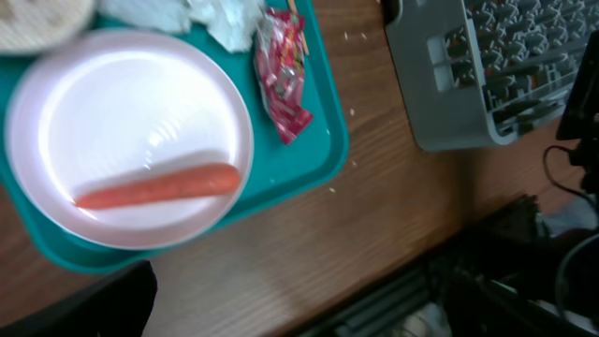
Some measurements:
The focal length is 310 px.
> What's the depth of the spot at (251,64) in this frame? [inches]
The range from the camera to the spot at (251,64) is 12.1 in.
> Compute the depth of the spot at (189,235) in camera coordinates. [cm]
Looking through the camera, the spot at (189,235) is about 27.3 cm away.
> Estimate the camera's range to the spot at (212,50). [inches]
Relative to the camera, the spot at (212,50) sits at a depth of 11.6 in.
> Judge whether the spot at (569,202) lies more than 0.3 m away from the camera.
yes
